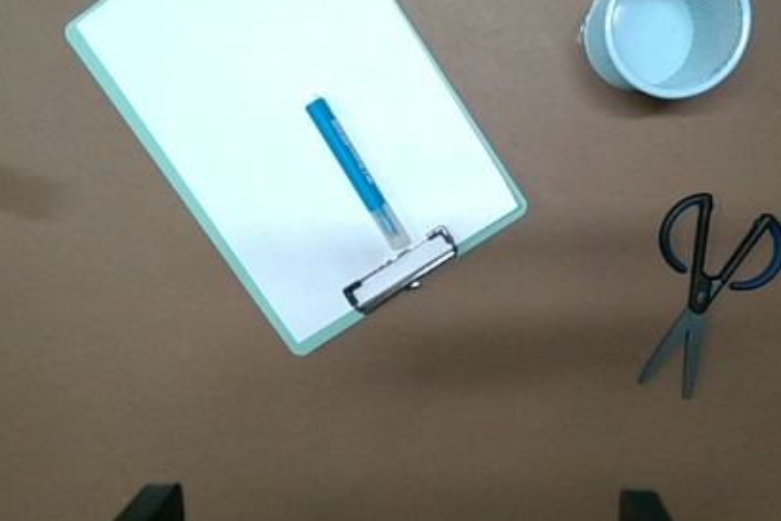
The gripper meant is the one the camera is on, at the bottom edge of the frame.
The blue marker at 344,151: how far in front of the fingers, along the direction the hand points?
39.9 centimetres along the approach axis.
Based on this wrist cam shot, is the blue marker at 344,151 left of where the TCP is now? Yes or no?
yes
